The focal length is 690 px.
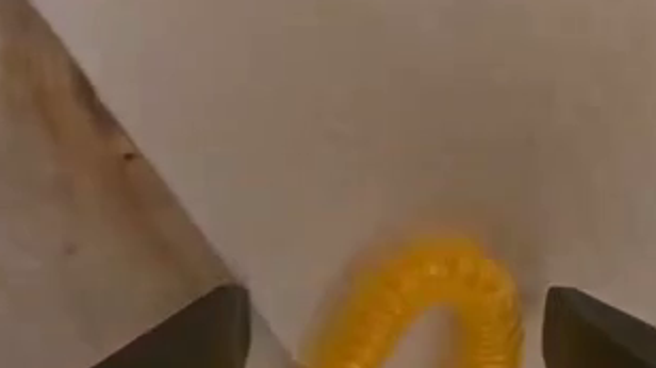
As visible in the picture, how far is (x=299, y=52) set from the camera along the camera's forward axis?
97 mm

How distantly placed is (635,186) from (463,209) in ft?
0.093

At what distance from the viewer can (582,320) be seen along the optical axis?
0.092m

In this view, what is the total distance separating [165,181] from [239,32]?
24 millimetres

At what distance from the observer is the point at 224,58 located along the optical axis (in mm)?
96

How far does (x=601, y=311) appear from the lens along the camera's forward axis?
94 millimetres

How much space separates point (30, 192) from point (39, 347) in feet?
0.084

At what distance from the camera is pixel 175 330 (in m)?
0.087

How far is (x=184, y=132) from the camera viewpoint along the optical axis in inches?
3.88

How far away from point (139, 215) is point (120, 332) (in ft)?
0.066

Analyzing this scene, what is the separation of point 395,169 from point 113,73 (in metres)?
0.042

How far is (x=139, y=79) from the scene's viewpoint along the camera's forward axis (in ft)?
0.313

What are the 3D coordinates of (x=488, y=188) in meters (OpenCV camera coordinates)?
(0.025, 0.001, 0.107)

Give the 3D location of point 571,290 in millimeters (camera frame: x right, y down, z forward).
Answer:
(37, 16, 104)

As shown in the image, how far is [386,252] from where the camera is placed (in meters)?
0.108

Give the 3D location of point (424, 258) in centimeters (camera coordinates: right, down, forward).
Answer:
(1.5, 1.2, 10.8)

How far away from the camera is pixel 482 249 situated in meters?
0.110
